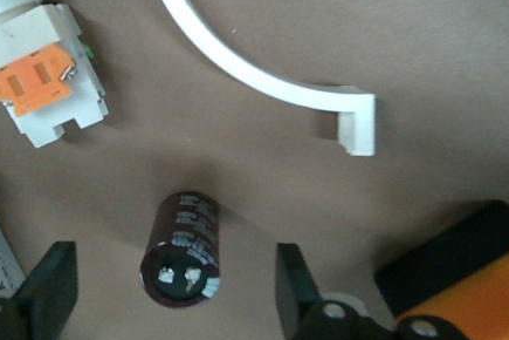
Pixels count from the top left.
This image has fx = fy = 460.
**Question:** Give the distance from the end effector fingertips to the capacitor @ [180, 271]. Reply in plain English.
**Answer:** The capacitor @ [180, 271] lies roughly 0.4 cm from the fingertips.

